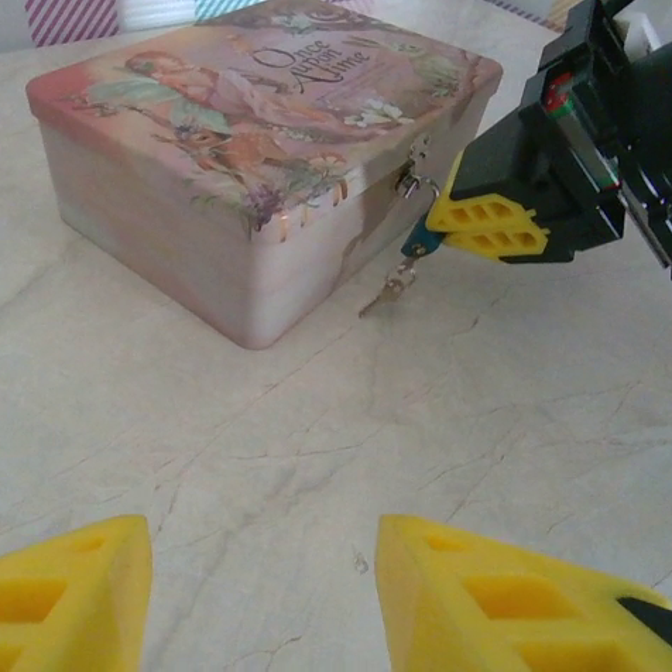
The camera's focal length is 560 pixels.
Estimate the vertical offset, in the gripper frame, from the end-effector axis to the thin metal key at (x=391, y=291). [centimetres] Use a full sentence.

The up/down move of the end effector in its own frame that lines it up with the thin metal key at (x=391, y=291) is 4.3 cm down.

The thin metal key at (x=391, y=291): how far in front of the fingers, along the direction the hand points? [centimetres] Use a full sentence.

The gripper's remaining advance to be level with the thin metal key at (x=391, y=291) is 22.4 cm.

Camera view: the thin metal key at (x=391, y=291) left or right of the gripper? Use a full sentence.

Measured against the claw, the thin metal key at (x=391, y=291) lies right.

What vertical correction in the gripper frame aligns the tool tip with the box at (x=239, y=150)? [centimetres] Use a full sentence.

The TCP, moving up or down in gripper coordinates to center on the box at (x=239, y=150), needs to go 3.6 cm up.

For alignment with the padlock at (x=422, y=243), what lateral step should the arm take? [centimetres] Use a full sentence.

The left/right displacement of the padlock at (x=422, y=243) relative to the tool tip is 8.5 cm to the right.

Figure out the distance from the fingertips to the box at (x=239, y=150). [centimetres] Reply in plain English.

Straight-line range from the fingertips to the box at (x=239, y=150): 21.2 cm.

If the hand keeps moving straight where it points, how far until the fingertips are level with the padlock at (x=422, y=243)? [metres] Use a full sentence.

Ignoring sideways offset, the padlock at (x=422, y=243) is ahead of the fingertips along the gripper's axis by 0.210 m.

